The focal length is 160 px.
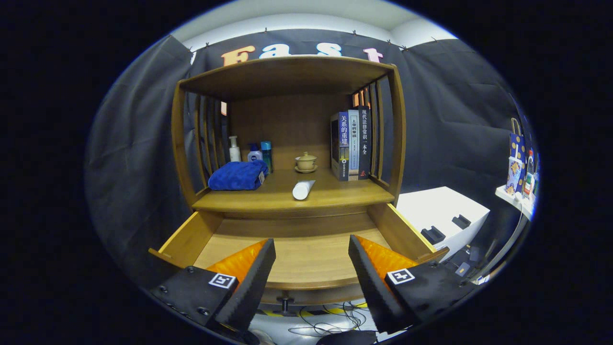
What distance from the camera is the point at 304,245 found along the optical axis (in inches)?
15.01

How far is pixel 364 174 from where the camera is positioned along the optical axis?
510mm

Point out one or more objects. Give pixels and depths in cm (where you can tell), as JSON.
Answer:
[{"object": "white tube", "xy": [303, 189], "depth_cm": 37.2}, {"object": "countertop", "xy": [335, 194], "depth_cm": 40.7}, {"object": "white box", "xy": [443, 213]}, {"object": "saucer", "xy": [306, 171], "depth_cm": 61.6}, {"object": "folded blue towel", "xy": [238, 175], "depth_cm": 44.6}]

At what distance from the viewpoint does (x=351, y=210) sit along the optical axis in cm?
50.7

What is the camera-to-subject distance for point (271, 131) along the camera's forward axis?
0.637 m

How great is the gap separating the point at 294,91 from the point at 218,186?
49.6 cm

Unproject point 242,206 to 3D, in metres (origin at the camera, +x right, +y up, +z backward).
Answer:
(-0.168, -0.077, -0.352)

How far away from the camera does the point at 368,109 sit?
0.436m

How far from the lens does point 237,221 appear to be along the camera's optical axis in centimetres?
48.0

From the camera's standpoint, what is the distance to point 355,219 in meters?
0.486

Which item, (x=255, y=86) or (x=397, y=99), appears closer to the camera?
(x=397, y=99)

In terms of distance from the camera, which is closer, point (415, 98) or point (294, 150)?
point (294, 150)

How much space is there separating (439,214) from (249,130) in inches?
36.52

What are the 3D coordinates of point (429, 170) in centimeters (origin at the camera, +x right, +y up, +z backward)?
(99.2, 8.2, -103.9)

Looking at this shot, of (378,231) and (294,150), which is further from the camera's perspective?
(294,150)

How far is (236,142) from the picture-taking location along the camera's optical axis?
23.89 inches

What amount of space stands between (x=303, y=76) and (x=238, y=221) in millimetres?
583

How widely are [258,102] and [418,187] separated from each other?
1.328 m
